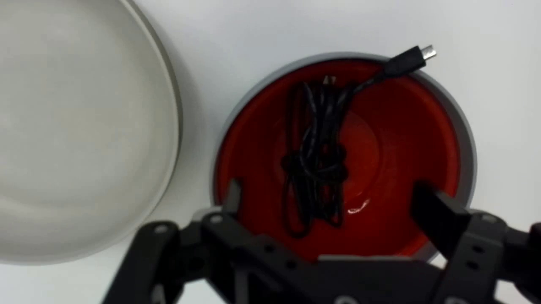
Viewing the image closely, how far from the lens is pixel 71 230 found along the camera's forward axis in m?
0.242

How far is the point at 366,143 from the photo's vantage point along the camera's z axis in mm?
253

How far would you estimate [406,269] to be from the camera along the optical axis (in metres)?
0.092

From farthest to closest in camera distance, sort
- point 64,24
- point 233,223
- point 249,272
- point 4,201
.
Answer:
1. point 4,201
2. point 64,24
3. point 233,223
4. point 249,272

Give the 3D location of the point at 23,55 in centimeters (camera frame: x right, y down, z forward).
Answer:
(-18.0, -7.1, 22.4)

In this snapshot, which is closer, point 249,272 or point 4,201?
point 249,272

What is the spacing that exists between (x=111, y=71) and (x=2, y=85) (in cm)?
8.1

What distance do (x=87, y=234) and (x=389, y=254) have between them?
0.756 ft

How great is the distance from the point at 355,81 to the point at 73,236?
0.771 ft

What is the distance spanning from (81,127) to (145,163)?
0.055 meters

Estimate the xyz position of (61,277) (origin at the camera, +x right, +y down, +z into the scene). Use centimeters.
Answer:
(-20.4, 12.0, 30.0)

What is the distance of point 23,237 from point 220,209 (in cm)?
20.4

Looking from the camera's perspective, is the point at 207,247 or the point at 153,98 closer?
the point at 207,247

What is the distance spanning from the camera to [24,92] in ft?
0.759

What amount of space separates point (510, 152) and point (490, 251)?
256 mm

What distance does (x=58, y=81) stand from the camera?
23.1 cm

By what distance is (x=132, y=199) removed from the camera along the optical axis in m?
0.244

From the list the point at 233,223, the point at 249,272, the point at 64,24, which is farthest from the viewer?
the point at 64,24

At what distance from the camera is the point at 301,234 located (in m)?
0.253

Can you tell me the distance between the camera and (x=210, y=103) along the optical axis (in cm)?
25.5

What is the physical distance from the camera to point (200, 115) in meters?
0.257

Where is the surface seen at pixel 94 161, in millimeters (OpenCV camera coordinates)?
(-143, 7, 248)

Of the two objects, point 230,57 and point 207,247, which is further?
point 230,57
